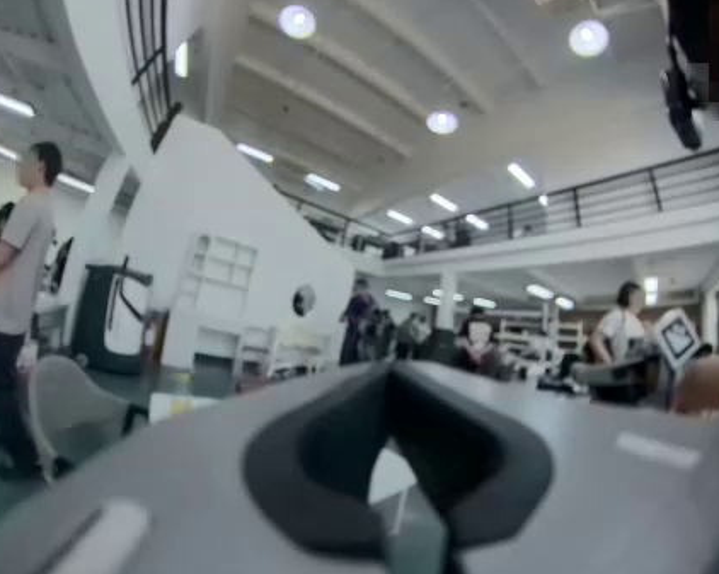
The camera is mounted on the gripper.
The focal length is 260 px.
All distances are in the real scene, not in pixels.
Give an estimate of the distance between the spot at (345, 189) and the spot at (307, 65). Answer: Around 5.09 metres.
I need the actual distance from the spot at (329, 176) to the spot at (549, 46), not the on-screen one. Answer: 7.70 metres
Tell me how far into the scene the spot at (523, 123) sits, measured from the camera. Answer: Its depth is about 3.92 metres.
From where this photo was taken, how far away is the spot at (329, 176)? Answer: Looks like 8.79 metres.
